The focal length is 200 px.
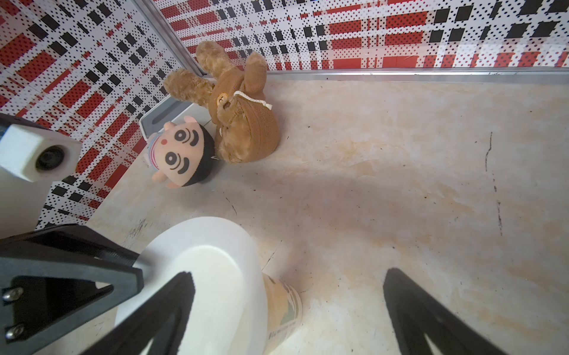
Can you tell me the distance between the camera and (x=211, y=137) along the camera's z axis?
42.8cm

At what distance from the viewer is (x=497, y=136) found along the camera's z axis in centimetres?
29.3

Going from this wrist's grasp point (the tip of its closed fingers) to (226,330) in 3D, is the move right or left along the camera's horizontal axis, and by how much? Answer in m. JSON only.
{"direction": "left", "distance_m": 0.037}

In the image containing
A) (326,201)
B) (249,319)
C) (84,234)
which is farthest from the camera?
(326,201)

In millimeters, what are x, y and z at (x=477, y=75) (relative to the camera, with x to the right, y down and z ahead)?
(346, -168, 360)

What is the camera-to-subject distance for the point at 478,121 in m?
0.313

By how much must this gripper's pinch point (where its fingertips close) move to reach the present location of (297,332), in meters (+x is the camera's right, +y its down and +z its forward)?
(0.013, 0.138, 0.159)

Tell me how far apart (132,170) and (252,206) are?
0.419 m

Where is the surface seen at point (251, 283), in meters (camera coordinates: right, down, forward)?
(-0.023, 0.066, 0.130)

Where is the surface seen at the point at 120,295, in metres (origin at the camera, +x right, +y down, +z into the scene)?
(-0.116, 0.079, 0.139)

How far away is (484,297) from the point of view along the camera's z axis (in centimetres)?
21.6

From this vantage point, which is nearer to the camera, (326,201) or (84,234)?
(84,234)

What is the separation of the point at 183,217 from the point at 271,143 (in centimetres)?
23.1

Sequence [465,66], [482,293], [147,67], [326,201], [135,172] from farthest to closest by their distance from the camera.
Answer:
[147,67], [135,172], [465,66], [326,201], [482,293]

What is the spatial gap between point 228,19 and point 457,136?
56.8 centimetres

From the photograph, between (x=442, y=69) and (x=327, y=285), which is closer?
(x=327, y=285)

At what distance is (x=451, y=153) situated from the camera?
0.301 m

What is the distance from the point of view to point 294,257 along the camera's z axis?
0.300 meters

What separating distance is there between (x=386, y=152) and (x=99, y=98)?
2.316 ft

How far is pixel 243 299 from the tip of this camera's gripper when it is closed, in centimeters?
4.8

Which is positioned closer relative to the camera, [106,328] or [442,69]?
[106,328]

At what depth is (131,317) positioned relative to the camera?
0.066m

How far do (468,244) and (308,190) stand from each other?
0.715ft

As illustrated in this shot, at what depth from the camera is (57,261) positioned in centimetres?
12.6

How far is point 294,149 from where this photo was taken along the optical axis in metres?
0.401

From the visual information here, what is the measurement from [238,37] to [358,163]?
0.477 metres

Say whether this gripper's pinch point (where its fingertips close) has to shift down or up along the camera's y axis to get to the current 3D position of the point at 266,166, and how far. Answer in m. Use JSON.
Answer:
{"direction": "up", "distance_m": 0.066}
